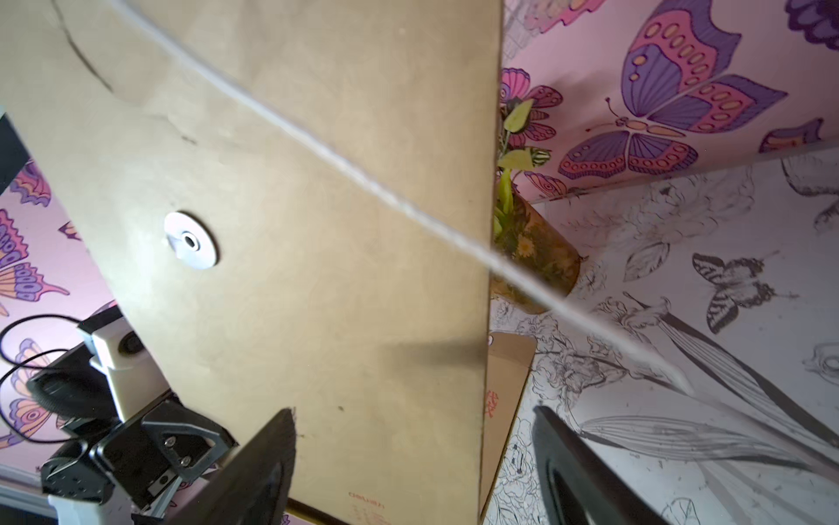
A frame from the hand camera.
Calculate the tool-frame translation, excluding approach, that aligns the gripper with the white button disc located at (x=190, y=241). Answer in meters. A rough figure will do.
0.11 m to the left / 0.03 m up

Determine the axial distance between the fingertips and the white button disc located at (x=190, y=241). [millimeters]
64 mm

